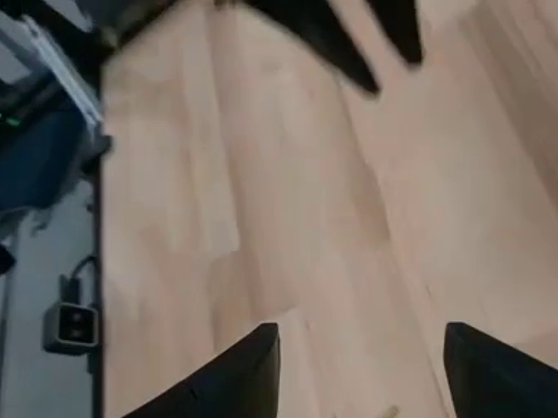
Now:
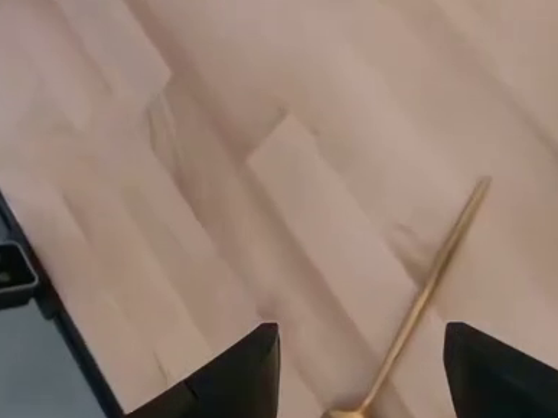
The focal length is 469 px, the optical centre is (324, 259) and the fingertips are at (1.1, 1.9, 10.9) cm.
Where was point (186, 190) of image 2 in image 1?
[215, 326]
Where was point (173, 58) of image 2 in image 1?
[243, 237]
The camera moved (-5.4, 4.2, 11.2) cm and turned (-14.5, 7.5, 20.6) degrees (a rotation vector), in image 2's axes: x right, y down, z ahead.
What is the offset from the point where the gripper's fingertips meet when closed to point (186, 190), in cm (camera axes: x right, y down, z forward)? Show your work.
In image 1: (215, 326)
Lens distortion: small
Without the rotation = (215, 326) rotated by (14.5, -7.5, -20.6) degrees = (161, 255)
Disparity in y = 255 − 190 = 65 px
Pixels from centre = 255 − 259 = -4 px
Depth = (focal length × move down − pixels from centre × move ahead) ÷ disparity = (469 × 4.2 − (-4) × 11.2) ÷ 65 = (1969.8 − (-44.8)) ÷ 65 = 2014.6 ÷ 65 = 31.0 cm
Right of the camera = (x − centre x) × depth ÷ focal length = (186 − 324) × 31.0 ÷ 469 = -9.1 cm
Down from the camera = (y − centre y) × depth ÷ focal length = (190 − 259) × 31.0 ÷ 469 = -4.6 cm
From the fingertips = (right, down, depth) − fingertips = (-9.1, -4.6, 31.0) − (1.1, 1.9, 10.9) = (-10.2, -6.5, 20.1) cm
Would closing now pinch that exact spot? no
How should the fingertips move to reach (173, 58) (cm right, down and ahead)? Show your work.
In image 1: (243, 237)
Lens distortion: small
Without the rotation = (243, 237) rotated by (14.5, -7.5, -20.6) degrees = (150, 158)
Disparity in y = 158 − 58 = 100 px
Pixels from centre = 158 − 259 = -101 px
Depth = (focal length × move down − pixels from centre × move ahead) ÷ disparity = (469 × 4.2 − (-101) × 11.2) ÷ 100 = (1969.8 − (-1131.2)) ÷ 100 = 3101 ÷ 100 = 31.0 cm
Right of the camera = (x − centre x) × depth ÷ focal length = (173 − 324) × 31.0 ÷ 469 = -10.0 cm
Down from the camera = (y − centre y) × depth ÷ focal length = (58 − 259) × 31.0 ÷ 469 = -13.3 cm
From the fingertips = (right, down, depth) − fingertips = (-10.0, -13.3, 31.0) − (1.1, 1.9, 10.9) = (-11.1, -15.2, 20.1) cm
Would closing now pinch that exact spot? no
